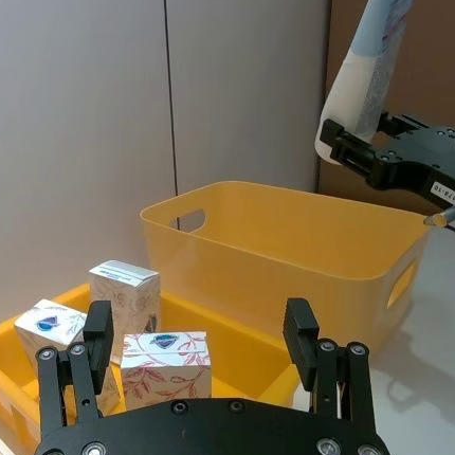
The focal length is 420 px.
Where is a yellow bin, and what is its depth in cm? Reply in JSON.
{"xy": [265, 233], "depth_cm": 62.2}
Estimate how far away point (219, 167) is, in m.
0.68
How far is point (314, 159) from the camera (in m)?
0.92
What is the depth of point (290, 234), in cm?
59.6
